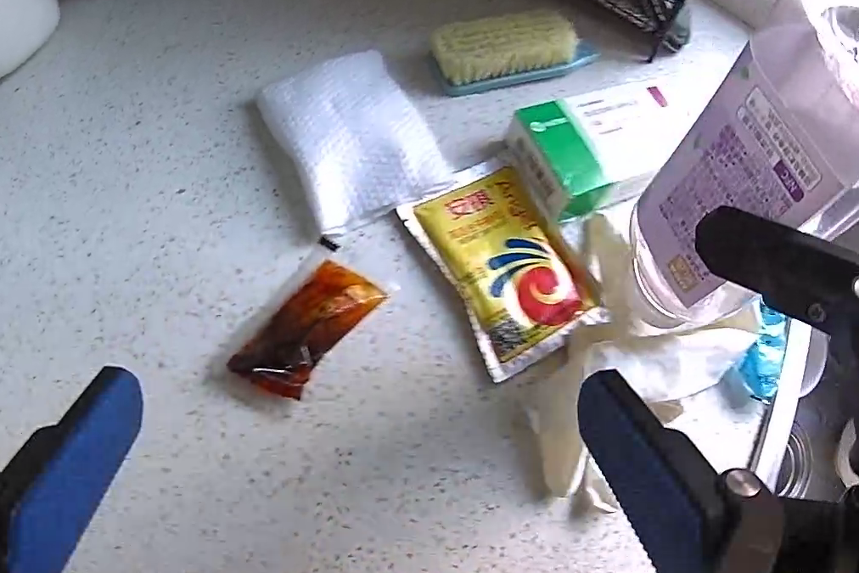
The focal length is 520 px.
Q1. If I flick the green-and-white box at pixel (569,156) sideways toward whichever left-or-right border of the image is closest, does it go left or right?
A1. right

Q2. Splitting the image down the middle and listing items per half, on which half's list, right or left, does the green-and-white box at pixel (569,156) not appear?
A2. left

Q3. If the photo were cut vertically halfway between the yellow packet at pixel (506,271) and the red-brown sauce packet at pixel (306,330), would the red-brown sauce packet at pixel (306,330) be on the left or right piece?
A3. left

